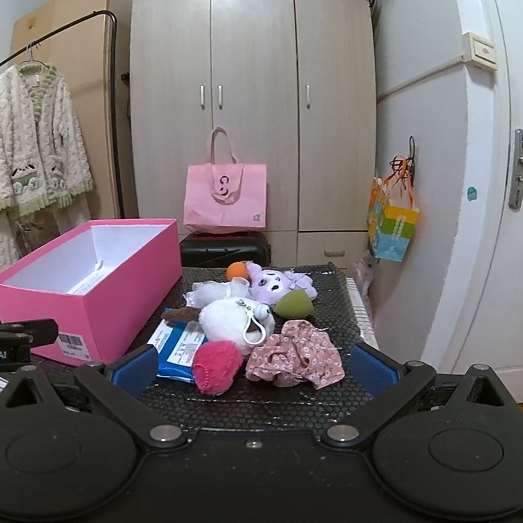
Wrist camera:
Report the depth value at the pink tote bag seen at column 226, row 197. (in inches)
roughly 43.4in
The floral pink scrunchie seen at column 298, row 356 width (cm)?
roughly 9.7cm
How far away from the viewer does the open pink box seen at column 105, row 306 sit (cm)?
roughly 31.0cm
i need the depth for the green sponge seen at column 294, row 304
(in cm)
roughly 40.2cm
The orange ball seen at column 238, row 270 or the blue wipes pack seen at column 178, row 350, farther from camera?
the orange ball
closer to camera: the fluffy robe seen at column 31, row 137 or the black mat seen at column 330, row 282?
the black mat
